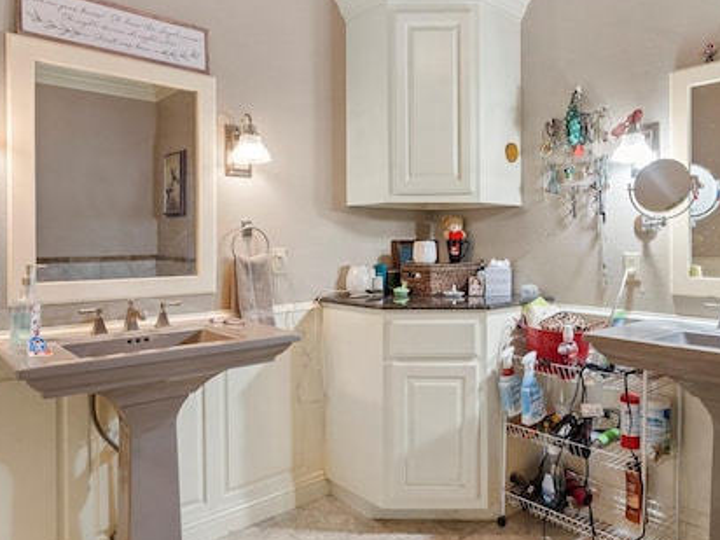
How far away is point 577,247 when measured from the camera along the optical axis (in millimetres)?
2306

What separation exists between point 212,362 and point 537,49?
6.73ft

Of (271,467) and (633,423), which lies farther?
(271,467)

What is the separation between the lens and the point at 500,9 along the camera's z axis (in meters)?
2.38

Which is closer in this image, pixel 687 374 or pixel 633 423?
pixel 687 374

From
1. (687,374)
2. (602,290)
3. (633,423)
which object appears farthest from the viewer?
(602,290)

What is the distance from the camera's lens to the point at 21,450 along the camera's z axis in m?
1.97

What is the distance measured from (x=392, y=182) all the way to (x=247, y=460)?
140 centimetres

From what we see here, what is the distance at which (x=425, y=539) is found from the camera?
2215 mm

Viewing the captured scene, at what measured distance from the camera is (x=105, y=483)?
211 cm

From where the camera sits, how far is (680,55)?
190 centimetres

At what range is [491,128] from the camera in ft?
7.89

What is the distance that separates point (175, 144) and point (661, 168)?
1.98 m

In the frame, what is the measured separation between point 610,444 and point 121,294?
202cm

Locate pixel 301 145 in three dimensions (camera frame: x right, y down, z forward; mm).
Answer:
(-269, -606, 2553)

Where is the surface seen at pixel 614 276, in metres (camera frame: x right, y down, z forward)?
(1.13, 0.03, 2.17)

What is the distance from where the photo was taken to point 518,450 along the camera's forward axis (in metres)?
2.34

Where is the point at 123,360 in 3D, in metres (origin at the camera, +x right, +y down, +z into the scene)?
(-0.66, 0.25, 1.63)

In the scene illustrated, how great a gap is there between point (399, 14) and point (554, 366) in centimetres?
174

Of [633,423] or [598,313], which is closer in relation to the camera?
[633,423]

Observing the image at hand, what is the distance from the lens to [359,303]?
2.40 meters

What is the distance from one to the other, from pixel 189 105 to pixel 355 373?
1.35 metres

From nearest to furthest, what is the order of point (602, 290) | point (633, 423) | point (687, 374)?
1. point (687, 374)
2. point (633, 423)
3. point (602, 290)
